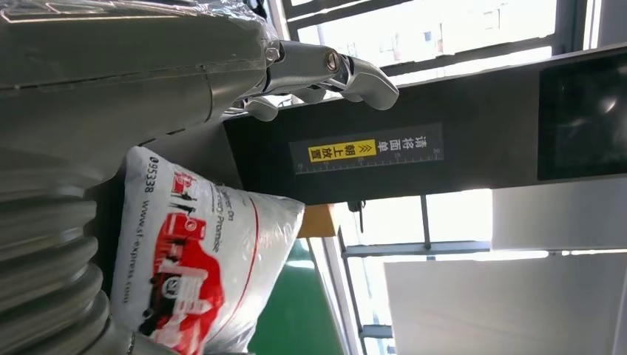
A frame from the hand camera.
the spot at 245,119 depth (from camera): 48 centimetres
